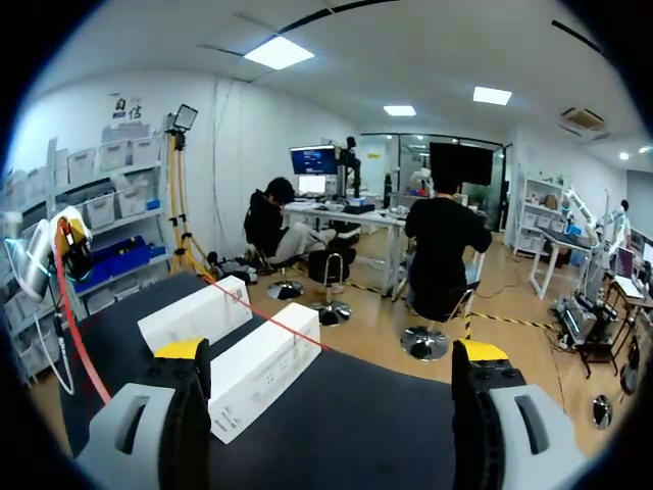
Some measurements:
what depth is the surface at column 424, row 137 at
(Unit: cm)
Its depth is about 474 centimetres.

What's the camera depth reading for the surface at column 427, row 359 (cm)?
Its depth is about 120 centimetres.

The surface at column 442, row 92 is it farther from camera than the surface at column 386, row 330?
Yes

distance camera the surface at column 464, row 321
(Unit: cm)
Roughly 156 centimetres.

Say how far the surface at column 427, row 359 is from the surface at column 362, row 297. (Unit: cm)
That's roughly 95 centimetres.

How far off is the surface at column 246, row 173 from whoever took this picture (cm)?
Around 273 centimetres.

